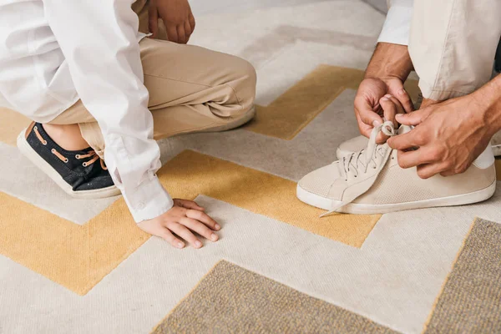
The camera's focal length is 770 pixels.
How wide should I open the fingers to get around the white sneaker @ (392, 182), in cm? Approximately 13.2 cm.
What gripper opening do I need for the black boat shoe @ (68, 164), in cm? Just about 7.6 cm.
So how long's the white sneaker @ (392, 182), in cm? I'd put the white sneaker @ (392, 182) at 29.3 cm.
